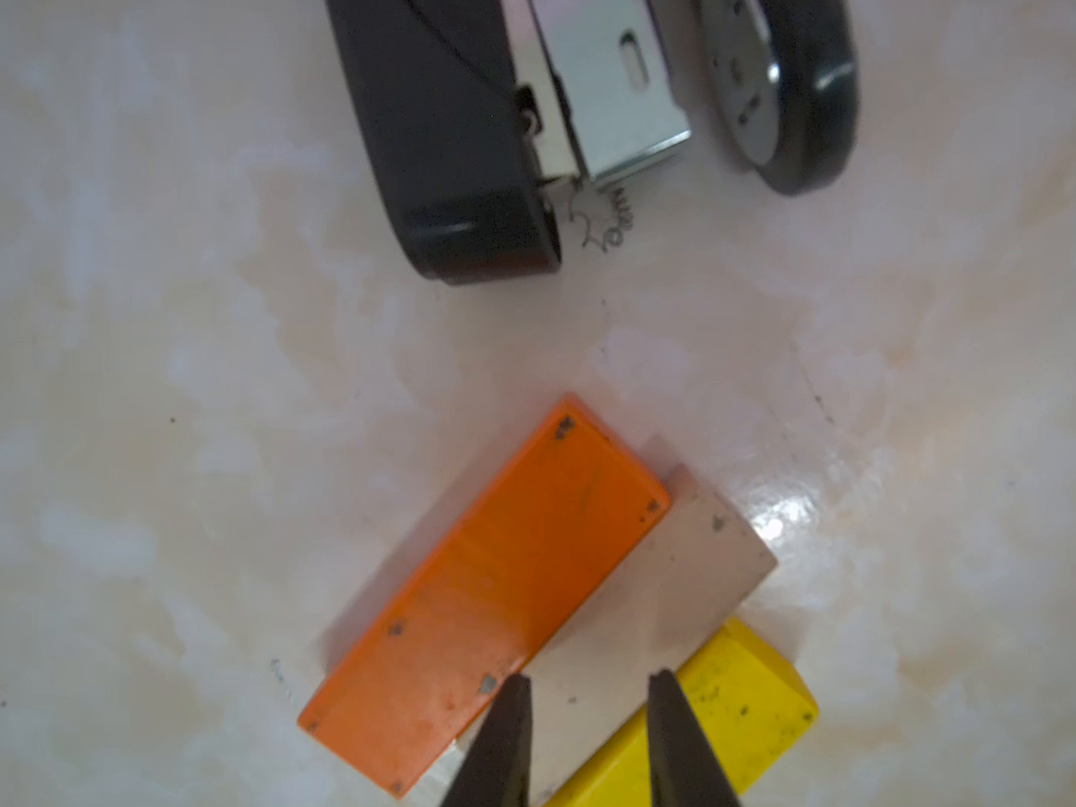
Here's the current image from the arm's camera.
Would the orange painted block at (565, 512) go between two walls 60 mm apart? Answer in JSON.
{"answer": true}
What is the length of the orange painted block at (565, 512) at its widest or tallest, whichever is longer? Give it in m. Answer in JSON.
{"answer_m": 0.088}
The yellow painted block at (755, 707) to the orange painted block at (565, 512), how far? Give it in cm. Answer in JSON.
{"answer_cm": 5.7}
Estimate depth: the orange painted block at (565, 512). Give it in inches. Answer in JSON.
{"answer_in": 4.0}
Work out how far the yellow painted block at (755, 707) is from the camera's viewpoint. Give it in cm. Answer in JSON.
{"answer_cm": 10.8}
